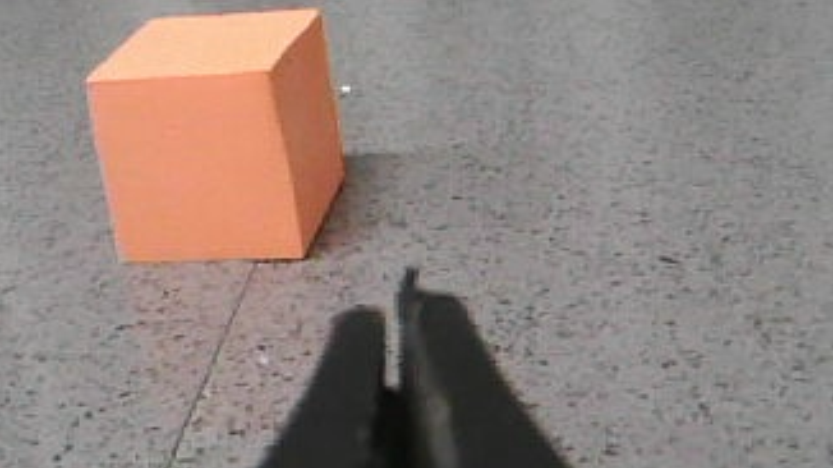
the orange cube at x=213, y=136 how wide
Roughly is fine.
8 centimeters

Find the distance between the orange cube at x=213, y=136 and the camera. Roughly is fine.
38 centimeters

